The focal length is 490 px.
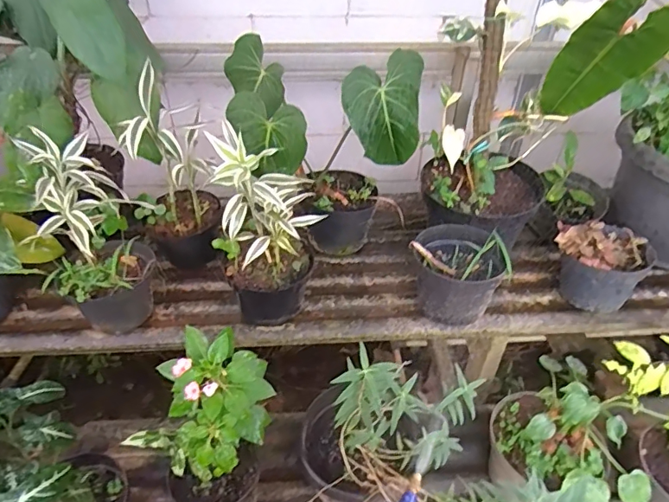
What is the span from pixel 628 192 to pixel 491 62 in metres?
0.481

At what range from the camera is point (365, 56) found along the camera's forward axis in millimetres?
1220

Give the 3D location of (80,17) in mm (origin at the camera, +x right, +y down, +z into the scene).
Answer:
(-468, -430, 902)

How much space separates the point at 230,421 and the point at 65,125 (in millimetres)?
606

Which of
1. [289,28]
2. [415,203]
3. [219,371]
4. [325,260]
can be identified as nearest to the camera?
[219,371]

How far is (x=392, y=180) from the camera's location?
180.0cm

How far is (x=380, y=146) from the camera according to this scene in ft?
3.202

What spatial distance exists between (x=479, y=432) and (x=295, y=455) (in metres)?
0.424

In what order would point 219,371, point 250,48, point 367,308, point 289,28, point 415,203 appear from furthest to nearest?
1. point 289,28
2. point 415,203
3. point 367,308
4. point 250,48
5. point 219,371

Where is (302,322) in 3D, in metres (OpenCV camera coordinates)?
(-0.067, 0.152, 1.043)

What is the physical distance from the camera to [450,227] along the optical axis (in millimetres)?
1031

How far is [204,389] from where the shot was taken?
0.782 metres

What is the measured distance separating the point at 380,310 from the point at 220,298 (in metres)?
0.357

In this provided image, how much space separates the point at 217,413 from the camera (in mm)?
814

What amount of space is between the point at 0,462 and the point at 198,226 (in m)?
0.567

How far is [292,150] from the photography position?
873 millimetres

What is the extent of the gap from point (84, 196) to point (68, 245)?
223 millimetres

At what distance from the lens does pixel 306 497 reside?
40.81 inches

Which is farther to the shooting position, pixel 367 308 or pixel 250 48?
pixel 367 308

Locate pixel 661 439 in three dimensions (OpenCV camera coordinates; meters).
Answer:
(0.679, 0.390, 1.016)

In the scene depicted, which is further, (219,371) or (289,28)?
(289,28)

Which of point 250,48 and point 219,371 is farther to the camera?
point 250,48

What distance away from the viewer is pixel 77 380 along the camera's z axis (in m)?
1.837
